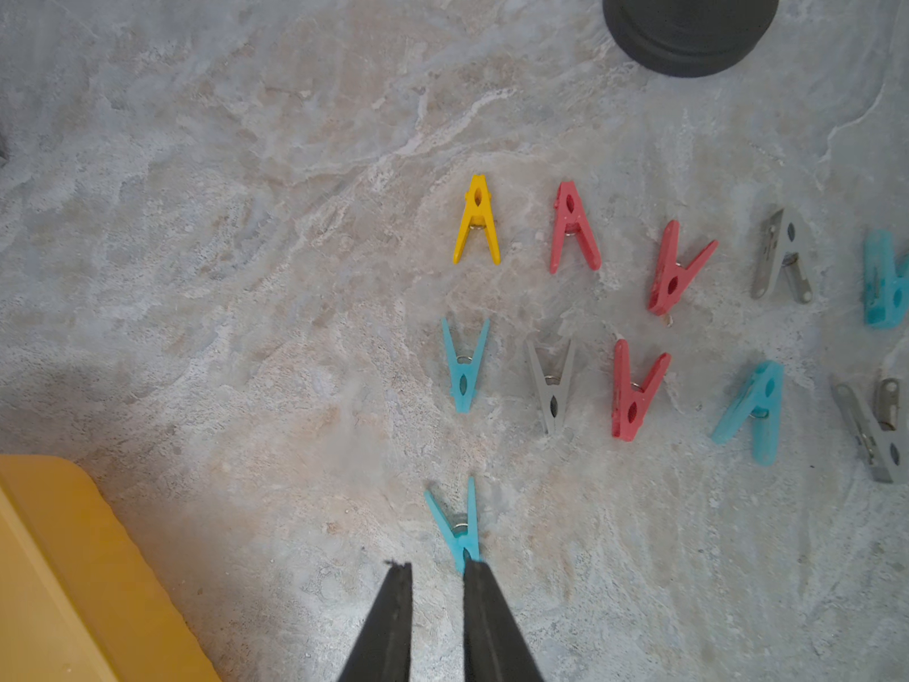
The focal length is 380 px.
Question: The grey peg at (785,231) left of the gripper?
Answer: No.

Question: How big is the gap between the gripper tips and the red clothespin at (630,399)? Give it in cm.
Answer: 17.3 cm.

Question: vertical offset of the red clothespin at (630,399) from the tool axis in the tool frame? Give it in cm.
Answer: Down 3.1 cm.

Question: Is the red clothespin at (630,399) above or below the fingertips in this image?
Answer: Above.

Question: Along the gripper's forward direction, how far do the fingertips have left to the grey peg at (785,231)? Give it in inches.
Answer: 7.1 in.

